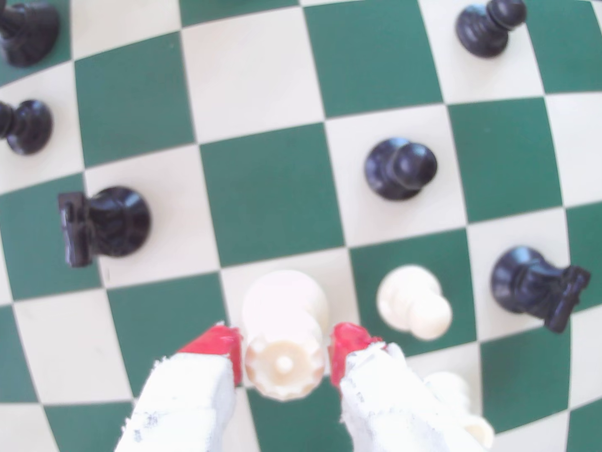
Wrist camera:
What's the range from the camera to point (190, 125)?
5.7 inches
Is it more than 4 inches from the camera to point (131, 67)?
Yes
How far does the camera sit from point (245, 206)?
5.8 inches
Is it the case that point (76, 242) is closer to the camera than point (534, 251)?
Yes
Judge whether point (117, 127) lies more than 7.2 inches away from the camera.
No
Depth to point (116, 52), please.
5.7 inches
